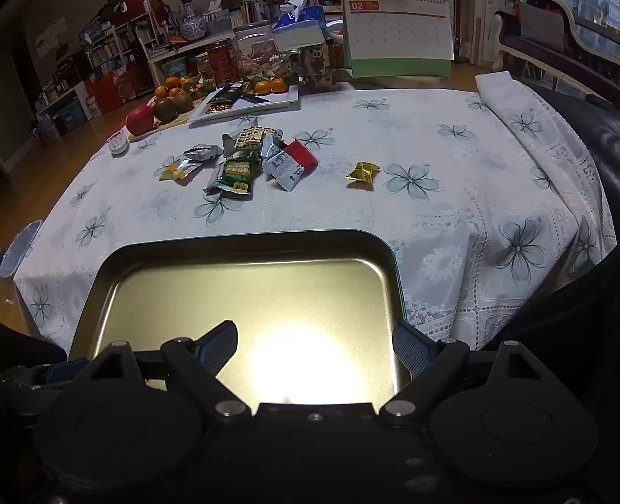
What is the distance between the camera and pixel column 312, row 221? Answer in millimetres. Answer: Approximately 316 mm.
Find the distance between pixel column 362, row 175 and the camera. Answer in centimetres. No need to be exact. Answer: 34 cm, roughly.
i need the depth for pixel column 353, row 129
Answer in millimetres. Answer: The depth is 446 mm.
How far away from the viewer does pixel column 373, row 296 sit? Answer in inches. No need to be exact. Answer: Its depth is about 10 in.
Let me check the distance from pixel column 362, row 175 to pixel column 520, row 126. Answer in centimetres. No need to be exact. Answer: I get 34 cm.
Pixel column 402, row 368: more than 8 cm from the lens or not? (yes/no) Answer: Yes
